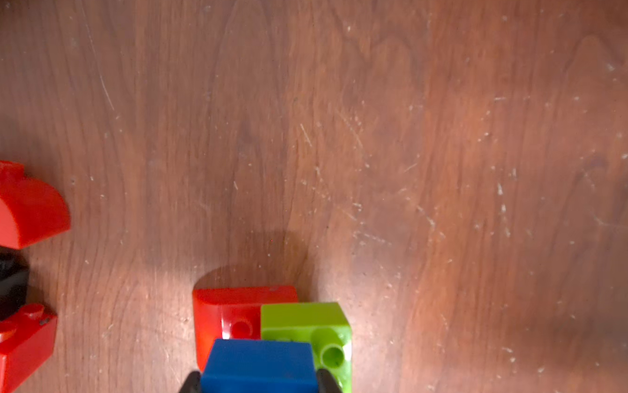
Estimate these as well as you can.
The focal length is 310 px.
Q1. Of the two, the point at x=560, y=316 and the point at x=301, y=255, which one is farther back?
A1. the point at x=560, y=316

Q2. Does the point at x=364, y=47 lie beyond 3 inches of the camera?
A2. yes

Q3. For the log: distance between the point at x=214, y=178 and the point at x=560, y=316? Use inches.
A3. 7.0 inches

